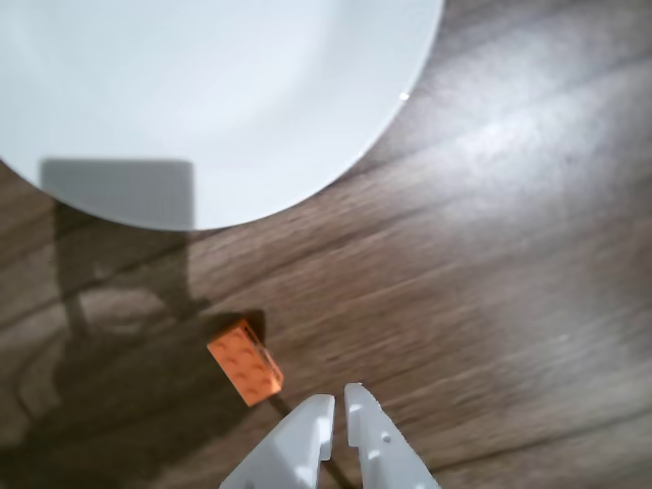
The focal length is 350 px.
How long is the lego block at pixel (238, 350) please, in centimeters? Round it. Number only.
4
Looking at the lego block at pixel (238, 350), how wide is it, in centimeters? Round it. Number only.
2
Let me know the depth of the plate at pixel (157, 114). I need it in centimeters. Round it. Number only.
15
